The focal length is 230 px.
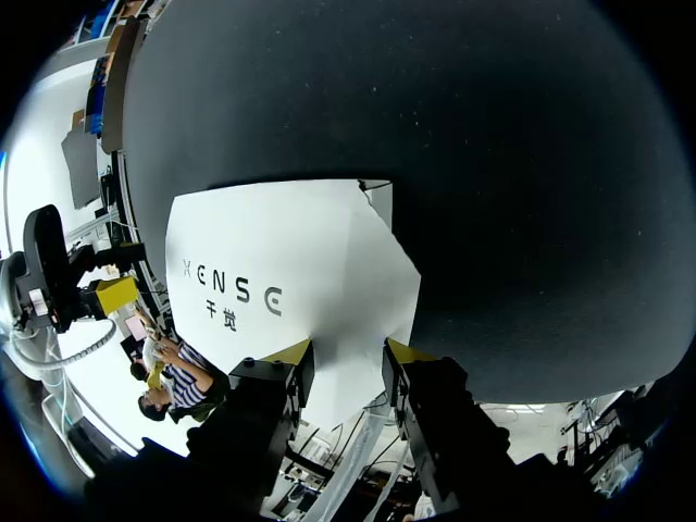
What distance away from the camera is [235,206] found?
14.0 centimetres

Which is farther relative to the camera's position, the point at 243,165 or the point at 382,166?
the point at 243,165

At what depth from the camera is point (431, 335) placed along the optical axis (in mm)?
150

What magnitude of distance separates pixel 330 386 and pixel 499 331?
116 mm

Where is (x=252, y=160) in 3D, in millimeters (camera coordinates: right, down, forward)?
(-79, -82, 160)

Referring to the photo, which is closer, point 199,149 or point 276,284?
point 276,284

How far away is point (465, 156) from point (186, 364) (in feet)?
5.20

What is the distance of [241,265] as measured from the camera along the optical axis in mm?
143

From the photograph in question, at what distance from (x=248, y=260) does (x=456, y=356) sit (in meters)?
0.16

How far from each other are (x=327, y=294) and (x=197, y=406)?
1672 millimetres

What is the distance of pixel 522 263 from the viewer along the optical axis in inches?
4.11

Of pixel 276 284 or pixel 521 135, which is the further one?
pixel 276 284

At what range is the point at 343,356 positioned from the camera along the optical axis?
0.384 ft

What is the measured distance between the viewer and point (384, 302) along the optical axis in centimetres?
11.4

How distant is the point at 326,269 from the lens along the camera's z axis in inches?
4.39

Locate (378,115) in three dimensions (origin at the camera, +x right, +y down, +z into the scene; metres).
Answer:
(0.016, -0.082, 0.109)

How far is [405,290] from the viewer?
11.5 cm
